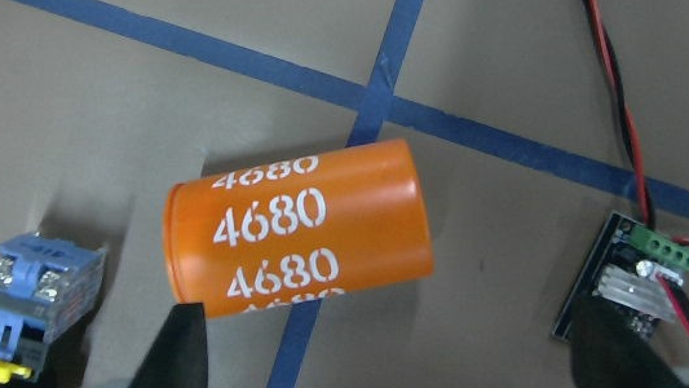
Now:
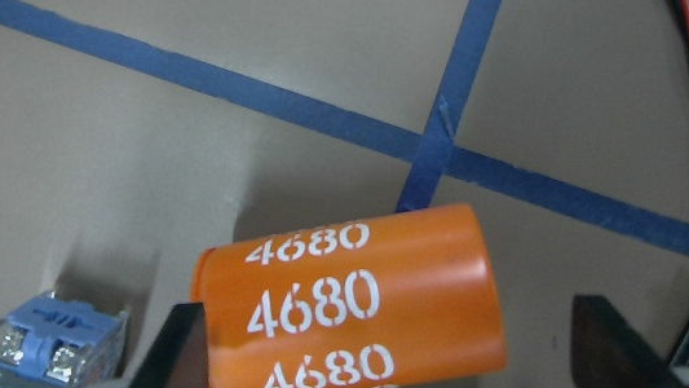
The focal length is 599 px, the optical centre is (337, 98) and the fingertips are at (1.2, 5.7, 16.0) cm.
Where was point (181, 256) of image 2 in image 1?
[155, 198]
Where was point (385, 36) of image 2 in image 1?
[334, 2]
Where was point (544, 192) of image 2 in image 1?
[470, 134]
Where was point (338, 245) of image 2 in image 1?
[291, 171]
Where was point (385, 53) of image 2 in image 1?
[334, 16]
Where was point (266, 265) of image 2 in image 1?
[230, 189]
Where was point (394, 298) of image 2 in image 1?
[339, 210]
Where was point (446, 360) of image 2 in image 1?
[384, 264]
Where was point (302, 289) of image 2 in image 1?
[260, 205]
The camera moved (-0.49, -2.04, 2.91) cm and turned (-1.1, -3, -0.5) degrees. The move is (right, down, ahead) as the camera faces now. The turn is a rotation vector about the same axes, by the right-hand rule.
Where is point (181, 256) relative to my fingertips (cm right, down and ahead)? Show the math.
Match in image 1: (155, 198)
Lens distortion: small
Corrected for the turn = (155, 198) rotated by (1.1, 3, 0.5) degrees = (188, 183)
Shift in y = 183 - 256 = -73 px
Pixels from centre = 183 - 98 = 85 px
Depth = (focal length * move down - pixels from centre * move ahead) / shift = (599 * (-2.04) - 85 * 2.91) / (-73) = (-1221.96 - 247.35) / (-73) = -1469.31 / (-73) = 20.1 cm
Right of the camera = (x - centre x) * depth / focal length = (181 - 337) * 20.1 / 599 = -5.2 cm
Down from the camera = (y - centre y) * depth / focal length = (256 - 98) * 20.1 / 599 = 5.3 cm
From the fingertips = (right, down, depth) - fingertips = (-5.2, 5.3, 20.1) - (1.2, 5.7, 16.0) = (-6.4, -0.4, 4.1) cm
Between the fingers? no
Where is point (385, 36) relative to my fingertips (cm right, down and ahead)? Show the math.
Match in image 1: (334, 2)
Lens distortion: small
Corrected for the turn = (334, 2) rotated by (1.1, 3, 0.5) degrees = (366, -10)
Shift in y = -10 - 36 = -46 px
Pixels from centre = -10 - 98 = -108 px
Depth = (focal length * move down - pixels from centre * move ahead) / shift = (599 * (-2.04) - (-108) * 2.91) / (-46) = (-1221.96 - (-314.28)) / (-46) = -907.68 / (-46) = 19.7 cm
Right of the camera = (x - centre x) * depth / focal length = (385 - 337) * 19.7 / 599 = 1.6 cm
Down from the camera = (y - centre y) * depth / focal length = (36 - 98) * 19.7 / 599 = -2.0 cm
From the fingertips = (right, down, depth) - fingertips = (1.6, -2.0, 19.7) - (1.2, 5.7, 16.0) = (0.4, -7.7, 3.7) cm
Between the fingers? no
